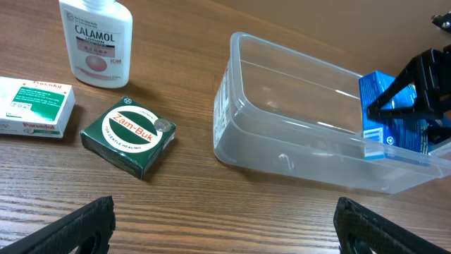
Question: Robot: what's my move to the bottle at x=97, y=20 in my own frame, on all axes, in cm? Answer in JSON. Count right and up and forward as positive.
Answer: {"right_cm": -11.7, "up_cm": 6.9, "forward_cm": 15.8}

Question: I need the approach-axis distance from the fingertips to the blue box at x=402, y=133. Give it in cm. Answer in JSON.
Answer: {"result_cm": 17.9}

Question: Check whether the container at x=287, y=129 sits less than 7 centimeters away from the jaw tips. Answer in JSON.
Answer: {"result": false}

